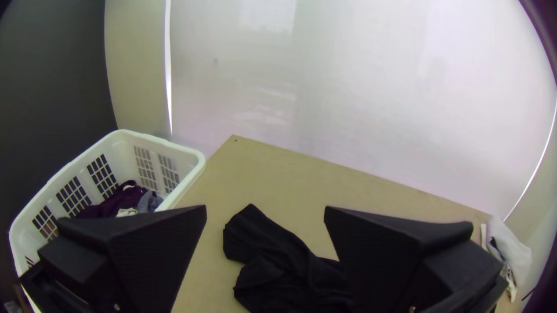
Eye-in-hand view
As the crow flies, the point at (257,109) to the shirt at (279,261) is 19.4 inches.
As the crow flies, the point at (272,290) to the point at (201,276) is 4.2 inches.
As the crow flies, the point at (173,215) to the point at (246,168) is 15.4 inches.
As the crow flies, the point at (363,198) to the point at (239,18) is 23.7 inches.
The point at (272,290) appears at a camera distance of 8.8 inches.
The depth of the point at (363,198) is 16.5 inches.
